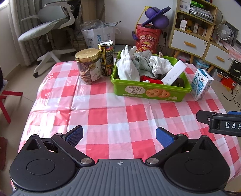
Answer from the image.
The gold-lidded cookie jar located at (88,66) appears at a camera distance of 0.340 metres.
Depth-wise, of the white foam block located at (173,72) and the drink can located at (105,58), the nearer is the white foam block.
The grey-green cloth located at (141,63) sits 0.329 metres from the camera.
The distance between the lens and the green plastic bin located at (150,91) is 0.327 metres.
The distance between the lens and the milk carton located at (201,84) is 0.312 metres.
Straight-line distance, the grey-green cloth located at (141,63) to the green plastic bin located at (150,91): 0.091 metres.
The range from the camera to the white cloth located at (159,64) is 0.315 metres.
